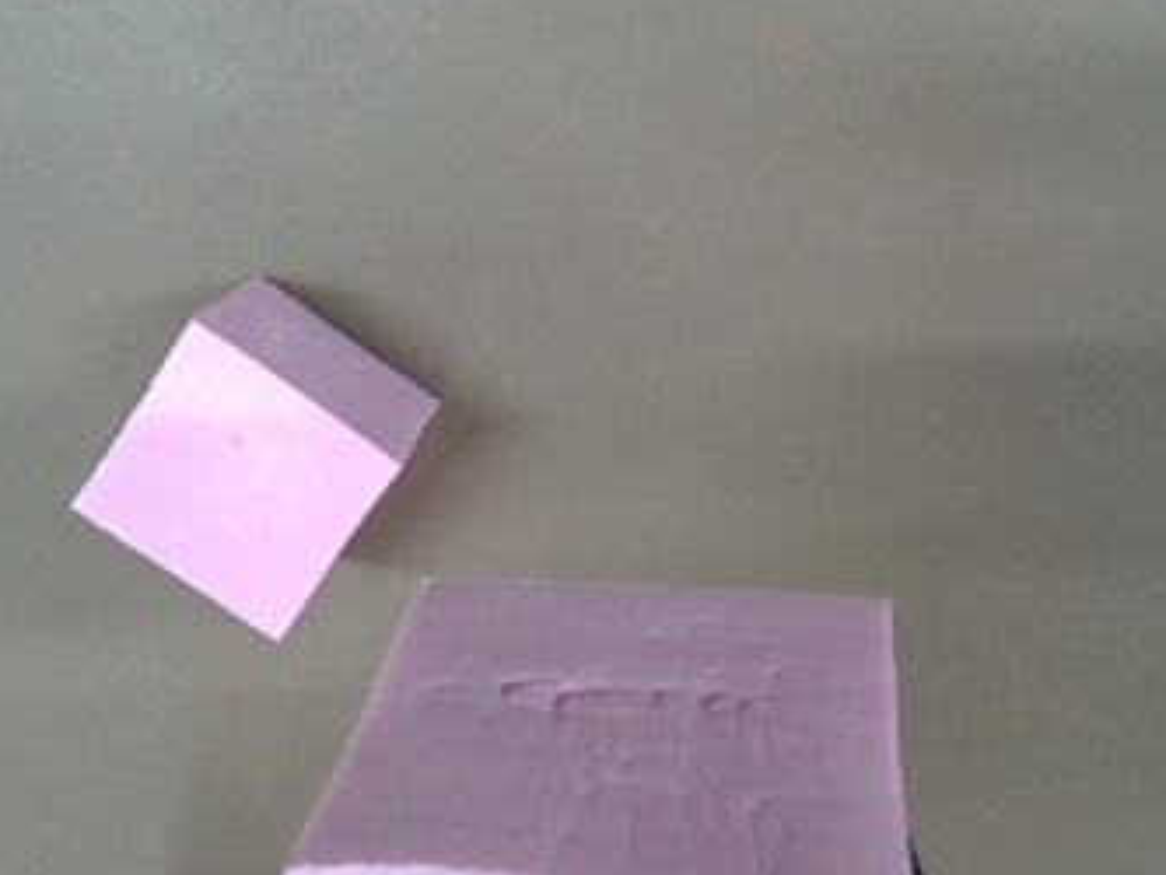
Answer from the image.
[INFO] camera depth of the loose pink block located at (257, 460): 335 mm.
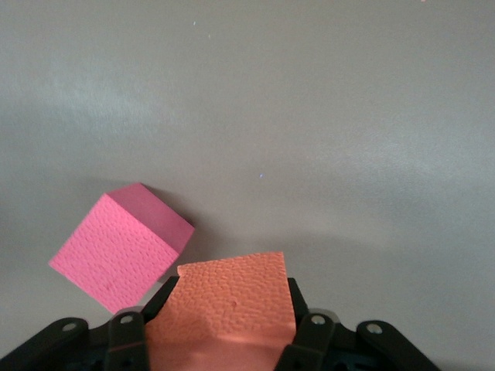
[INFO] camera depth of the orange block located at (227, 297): 120 mm.
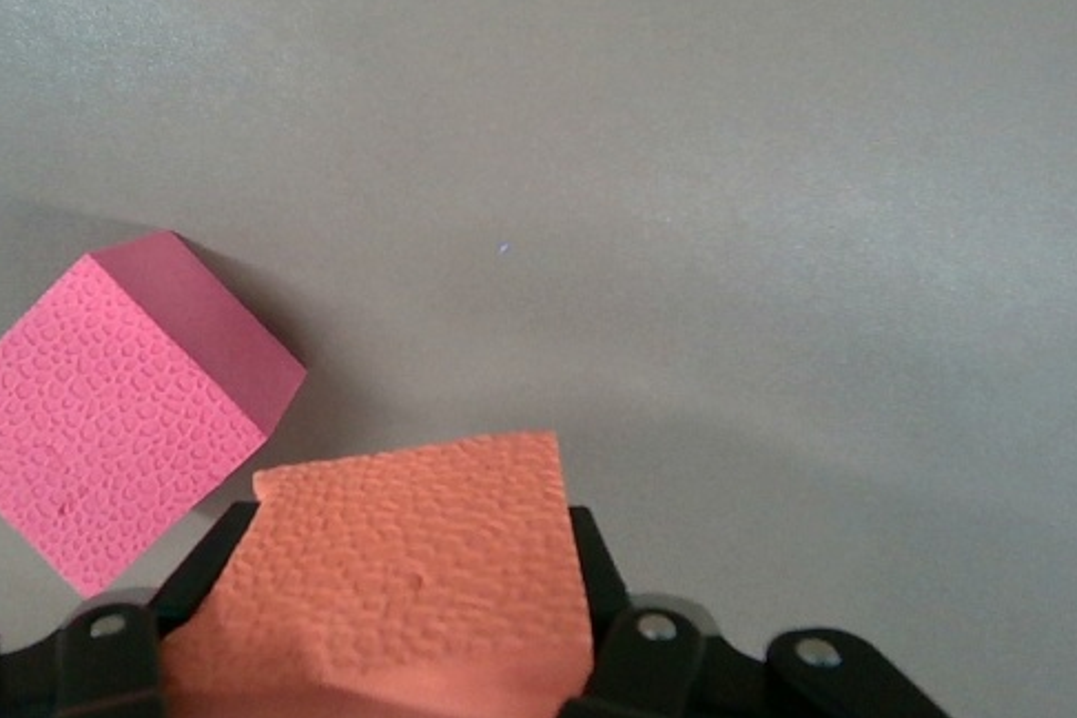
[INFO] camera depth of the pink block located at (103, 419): 198 mm.
